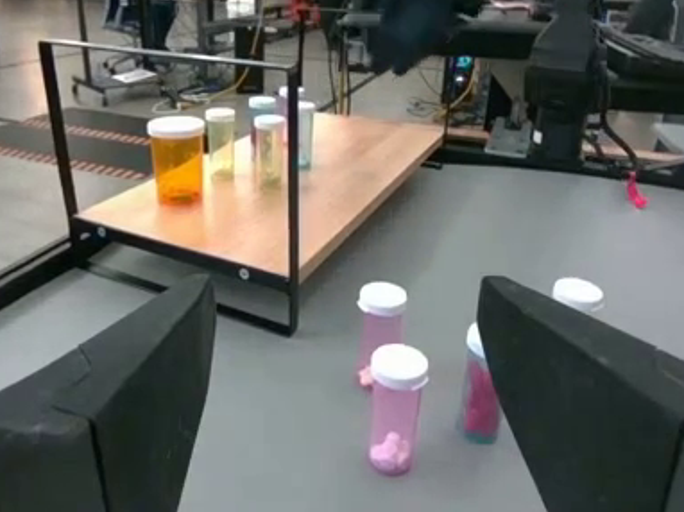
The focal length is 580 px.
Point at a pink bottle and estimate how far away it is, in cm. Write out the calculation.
Position in the image: (396, 360)
Edges: (374, 409), (418, 410)
Span in pixels = √((418 − 374)² + (410 − 409)²) = 44 px
True span ≈ 2.2 cm
Distance from the camera = focal length × true span / span in pixels = 580 × 2.2 / 44 = 29.0 cm
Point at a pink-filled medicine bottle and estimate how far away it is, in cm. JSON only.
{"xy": [480, 414], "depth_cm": 31.8}
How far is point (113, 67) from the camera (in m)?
3.529
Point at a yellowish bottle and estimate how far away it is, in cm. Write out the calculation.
Position in the image: (174, 131)
Edges: (153, 161), (203, 161)
Span in pixels = 203 − 153 = 50 px
True span ≈ 4.1 cm
Distance from the camera = focal length × true span / span in pixels = 580 × 4.1 / 50 = 47.6 cm
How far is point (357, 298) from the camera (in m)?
0.448
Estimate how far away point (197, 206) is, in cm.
47.9
